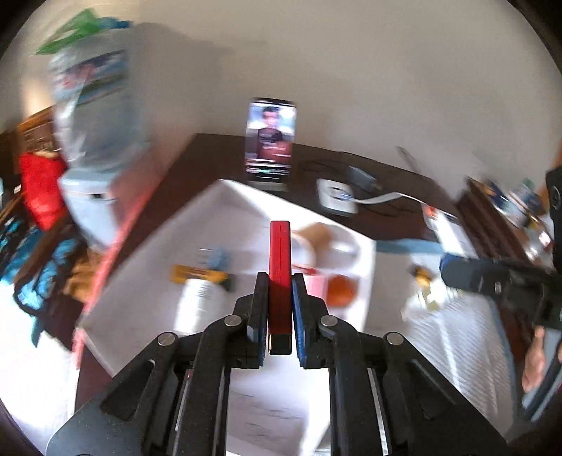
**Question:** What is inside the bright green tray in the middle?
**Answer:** The tray is white, not green, and it holds several small assorted items.

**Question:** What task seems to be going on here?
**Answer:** The gripper seems to be moving a red object into or out of a tray of small items.

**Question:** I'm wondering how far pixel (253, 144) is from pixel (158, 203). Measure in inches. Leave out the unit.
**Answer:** 7.9

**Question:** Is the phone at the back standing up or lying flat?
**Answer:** The phone is propped upright.

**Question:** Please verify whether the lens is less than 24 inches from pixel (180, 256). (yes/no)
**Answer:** Yes

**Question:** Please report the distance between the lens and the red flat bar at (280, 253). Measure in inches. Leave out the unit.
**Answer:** 4.7

